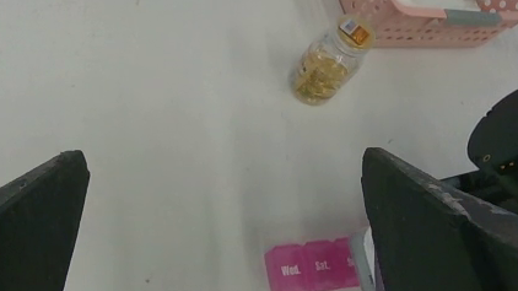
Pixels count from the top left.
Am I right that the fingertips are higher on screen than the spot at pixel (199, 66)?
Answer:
no
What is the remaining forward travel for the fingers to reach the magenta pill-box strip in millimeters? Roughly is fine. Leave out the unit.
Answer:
58
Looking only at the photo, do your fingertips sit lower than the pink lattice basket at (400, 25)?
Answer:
yes
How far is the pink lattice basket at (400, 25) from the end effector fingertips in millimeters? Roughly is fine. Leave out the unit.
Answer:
413
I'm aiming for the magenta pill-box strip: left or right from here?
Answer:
right
